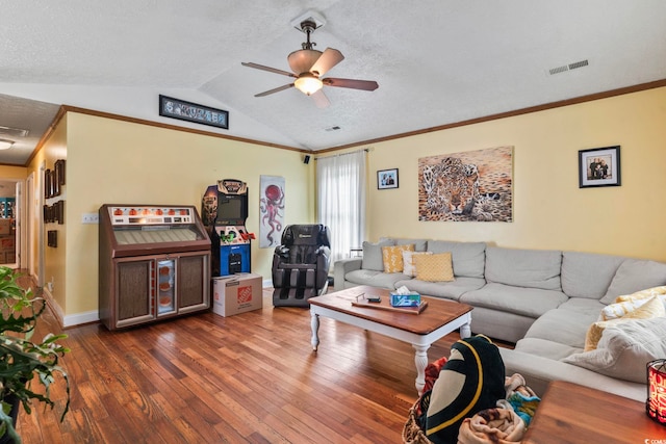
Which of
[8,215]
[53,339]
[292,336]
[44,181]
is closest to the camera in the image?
[53,339]

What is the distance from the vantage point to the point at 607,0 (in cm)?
225

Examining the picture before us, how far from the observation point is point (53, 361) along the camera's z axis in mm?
915

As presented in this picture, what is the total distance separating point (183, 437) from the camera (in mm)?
1853

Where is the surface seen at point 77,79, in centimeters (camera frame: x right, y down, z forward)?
(-265, -148, 343)

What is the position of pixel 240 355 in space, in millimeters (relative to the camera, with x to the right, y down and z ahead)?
(-804, 1163, 2887)

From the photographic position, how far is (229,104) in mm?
4840

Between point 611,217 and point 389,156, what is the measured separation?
110 inches

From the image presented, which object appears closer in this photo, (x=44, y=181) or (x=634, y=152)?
(x=634, y=152)

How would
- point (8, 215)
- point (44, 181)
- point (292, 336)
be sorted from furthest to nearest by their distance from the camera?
point (8, 215) → point (44, 181) → point (292, 336)

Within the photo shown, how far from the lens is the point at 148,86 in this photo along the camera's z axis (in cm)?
402

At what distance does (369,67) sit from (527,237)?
2.60 m

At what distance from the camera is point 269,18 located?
8.74ft

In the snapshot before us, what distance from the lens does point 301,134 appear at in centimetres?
550

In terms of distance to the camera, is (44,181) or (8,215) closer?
(44,181)

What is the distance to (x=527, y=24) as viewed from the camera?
8.36ft

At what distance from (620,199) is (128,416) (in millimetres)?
4474

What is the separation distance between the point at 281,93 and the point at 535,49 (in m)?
2.81

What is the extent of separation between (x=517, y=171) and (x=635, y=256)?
1372mm

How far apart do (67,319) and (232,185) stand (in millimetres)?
2355

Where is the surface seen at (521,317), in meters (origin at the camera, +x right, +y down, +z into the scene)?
(1.71, 0.86, 2.98)

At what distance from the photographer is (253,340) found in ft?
10.6

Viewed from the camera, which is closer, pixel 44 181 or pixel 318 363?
pixel 318 363
